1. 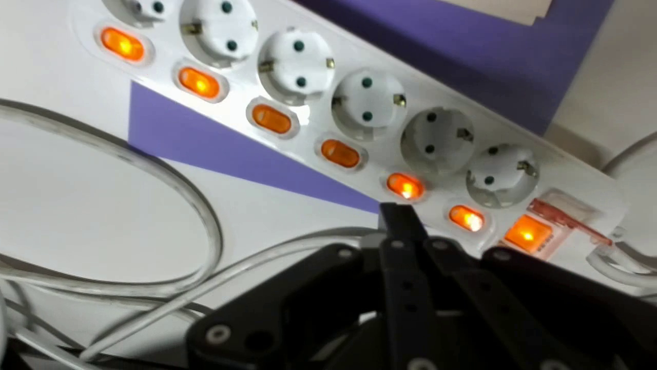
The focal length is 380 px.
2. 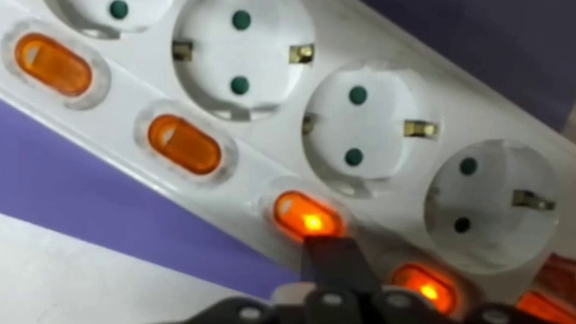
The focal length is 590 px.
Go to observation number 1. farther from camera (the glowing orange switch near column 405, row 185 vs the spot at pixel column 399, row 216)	glowing orange switch near column 405, row 185
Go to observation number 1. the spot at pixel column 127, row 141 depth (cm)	25.2
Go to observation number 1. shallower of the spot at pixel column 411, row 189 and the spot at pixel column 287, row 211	spot at pixel column 411, row 189
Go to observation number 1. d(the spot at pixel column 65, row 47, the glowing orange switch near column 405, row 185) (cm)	22.0
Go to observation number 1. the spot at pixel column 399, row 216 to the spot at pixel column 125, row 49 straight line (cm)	16.2
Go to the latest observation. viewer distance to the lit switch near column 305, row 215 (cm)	17.2
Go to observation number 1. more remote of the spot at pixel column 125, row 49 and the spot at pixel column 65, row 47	spot at pixel column 65, row 47
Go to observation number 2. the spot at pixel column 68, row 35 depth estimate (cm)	15.9
